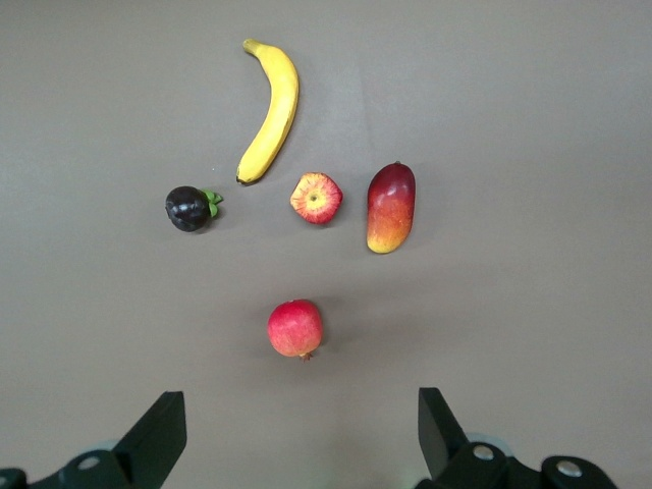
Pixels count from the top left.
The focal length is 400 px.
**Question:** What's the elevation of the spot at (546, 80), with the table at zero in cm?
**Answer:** 0.0

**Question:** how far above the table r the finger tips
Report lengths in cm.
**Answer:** 42.1

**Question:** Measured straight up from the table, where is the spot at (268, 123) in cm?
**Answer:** 2.2

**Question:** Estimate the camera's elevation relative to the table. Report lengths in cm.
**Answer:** 57.2

